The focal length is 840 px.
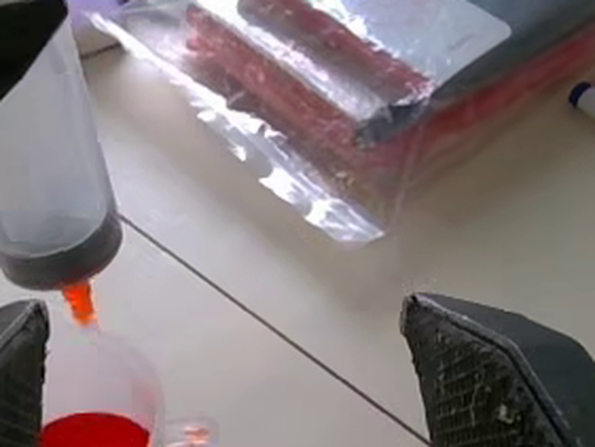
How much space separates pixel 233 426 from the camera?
0.34 m

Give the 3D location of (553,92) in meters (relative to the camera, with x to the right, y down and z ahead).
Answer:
(0.134, -0.070, 0.479)

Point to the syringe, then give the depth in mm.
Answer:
(7, 111), 186 mm

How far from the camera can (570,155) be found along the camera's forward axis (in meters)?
0.45

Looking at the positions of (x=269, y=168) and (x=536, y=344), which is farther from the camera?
(x=269, y=168)

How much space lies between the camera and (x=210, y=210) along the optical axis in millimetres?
437

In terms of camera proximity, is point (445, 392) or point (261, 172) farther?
point (261, 172)

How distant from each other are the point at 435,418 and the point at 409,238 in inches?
12.61

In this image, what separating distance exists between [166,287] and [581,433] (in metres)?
0.34

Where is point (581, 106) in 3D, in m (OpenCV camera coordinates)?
(0.145, -0.060, 0.468)

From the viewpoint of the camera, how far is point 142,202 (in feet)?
1.45

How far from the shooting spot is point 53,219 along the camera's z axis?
217mm

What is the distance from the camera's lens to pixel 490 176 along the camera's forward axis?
44.2 centimetres

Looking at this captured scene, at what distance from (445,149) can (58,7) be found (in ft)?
0.95

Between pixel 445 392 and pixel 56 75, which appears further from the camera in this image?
pixel 56 75

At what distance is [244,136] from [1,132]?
0.844ft

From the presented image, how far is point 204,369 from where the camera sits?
1.203 ft

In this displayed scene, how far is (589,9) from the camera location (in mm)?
460
